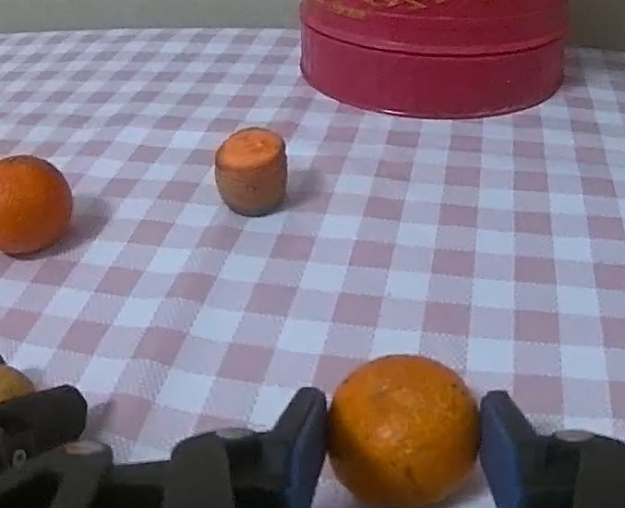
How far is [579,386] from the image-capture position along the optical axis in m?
0.194

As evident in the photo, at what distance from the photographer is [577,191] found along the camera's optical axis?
0.909 feet

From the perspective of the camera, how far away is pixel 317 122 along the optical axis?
13.30 inches

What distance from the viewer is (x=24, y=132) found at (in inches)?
13.90

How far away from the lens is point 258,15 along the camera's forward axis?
1.581ft

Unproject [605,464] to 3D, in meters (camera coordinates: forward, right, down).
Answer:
(0.084, 0.039, 0.029)

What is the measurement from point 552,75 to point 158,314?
9.49 inches

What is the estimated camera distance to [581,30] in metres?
0.426

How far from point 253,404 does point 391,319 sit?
5.5cm

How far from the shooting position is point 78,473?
8.7 centimetres

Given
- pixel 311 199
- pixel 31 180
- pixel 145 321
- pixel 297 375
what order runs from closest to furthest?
pixel 297 375, pixel 145 321, pixel 31 180, pixel 311 199

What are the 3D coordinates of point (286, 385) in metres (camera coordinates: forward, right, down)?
(0.205, -0.008, 0.039)

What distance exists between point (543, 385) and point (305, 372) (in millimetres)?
72

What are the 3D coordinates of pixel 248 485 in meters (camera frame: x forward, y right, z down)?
(0.096, -0.010, 0.033)

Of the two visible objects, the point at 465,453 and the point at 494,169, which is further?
the point at 494,169

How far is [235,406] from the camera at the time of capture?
7.82 inches

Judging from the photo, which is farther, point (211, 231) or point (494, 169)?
point (494, 169)

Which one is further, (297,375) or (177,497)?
(297,375)

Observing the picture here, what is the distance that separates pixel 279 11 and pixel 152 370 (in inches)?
13.35

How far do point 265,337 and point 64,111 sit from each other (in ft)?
0.731

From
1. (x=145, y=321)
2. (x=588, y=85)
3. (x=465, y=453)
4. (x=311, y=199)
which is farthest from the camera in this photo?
(x=588, y=85)

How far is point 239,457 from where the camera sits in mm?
101
